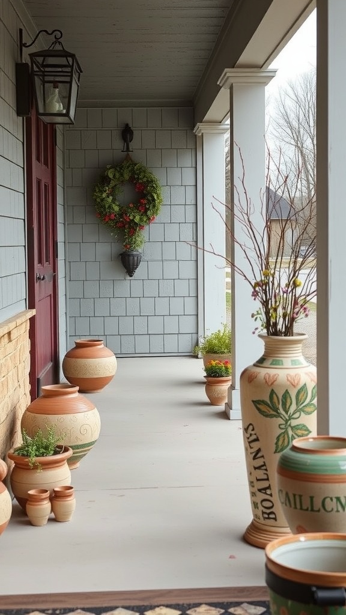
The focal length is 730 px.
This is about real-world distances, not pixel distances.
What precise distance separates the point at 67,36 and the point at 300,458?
15.3ft

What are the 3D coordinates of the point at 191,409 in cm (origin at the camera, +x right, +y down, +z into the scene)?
(15, 82, 589)

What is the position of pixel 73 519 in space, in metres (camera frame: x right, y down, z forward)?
(-0.46, 0.98, 3.37)

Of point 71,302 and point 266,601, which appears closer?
point 266,601

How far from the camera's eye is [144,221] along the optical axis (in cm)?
841

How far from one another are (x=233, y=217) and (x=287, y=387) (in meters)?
2.60

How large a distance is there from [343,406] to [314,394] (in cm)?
19

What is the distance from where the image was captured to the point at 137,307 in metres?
8.73

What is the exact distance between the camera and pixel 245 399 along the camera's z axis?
3.04m

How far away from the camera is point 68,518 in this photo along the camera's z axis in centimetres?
335

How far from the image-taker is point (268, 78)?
536 centimetres

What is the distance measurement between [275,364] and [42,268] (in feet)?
11.2

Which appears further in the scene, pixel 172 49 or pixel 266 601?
pixel 172 49

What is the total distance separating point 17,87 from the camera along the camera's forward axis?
4.70m

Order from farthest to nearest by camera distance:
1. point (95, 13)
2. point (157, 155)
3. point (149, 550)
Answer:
1. point (157, 155)
2. point (95, 13)
3. point (149, 550)

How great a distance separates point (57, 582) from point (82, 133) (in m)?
6.65

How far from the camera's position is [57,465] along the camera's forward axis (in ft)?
11.3

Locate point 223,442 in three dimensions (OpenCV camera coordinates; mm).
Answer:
(328, 886, 4793)

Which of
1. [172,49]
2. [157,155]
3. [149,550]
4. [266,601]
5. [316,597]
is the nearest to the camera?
[316,597]

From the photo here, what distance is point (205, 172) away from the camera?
854 cm

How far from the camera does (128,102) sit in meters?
8.46

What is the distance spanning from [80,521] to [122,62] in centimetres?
463

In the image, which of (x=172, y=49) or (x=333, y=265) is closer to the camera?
(x=333, y=265)
